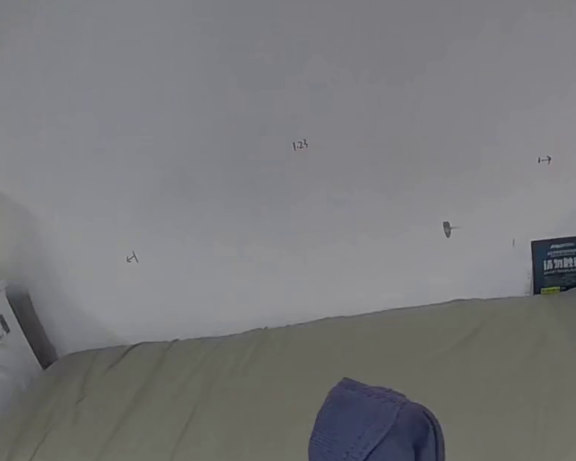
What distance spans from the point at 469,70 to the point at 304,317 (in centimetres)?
81.1

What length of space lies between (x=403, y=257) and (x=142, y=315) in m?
0.898

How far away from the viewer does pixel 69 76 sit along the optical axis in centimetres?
126.1

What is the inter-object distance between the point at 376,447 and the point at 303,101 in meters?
1.051

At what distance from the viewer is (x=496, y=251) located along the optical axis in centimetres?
102.5

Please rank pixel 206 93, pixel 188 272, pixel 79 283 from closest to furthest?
pixel 206 93, pixel 188 272, pixel 79 283

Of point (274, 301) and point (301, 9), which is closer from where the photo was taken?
point (301, 9)

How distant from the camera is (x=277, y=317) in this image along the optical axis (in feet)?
4.150

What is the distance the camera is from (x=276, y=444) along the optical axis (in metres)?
0.687

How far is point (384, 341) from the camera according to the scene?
3.027ft

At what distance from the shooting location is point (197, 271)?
1.305 metres

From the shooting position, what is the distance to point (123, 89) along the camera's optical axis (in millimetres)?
1219

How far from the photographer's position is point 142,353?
1.260 m

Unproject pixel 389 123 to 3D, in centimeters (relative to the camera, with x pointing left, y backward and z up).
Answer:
(-23.9, -103.1, 27.1)

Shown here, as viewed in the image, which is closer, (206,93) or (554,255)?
(554,255)

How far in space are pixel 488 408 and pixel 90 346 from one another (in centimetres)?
148.3

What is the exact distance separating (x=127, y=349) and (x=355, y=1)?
1201mm

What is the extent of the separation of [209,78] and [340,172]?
446 mm

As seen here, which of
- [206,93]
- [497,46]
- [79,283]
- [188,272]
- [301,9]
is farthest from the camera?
[79,283]

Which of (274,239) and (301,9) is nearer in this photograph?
(301,9)

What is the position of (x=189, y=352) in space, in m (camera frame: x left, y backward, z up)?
(0.289, -1.167, -0.330)

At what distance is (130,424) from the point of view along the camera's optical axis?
885mm

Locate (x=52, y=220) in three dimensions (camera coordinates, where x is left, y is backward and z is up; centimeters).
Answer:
(85.4, -143.4, 7.6)
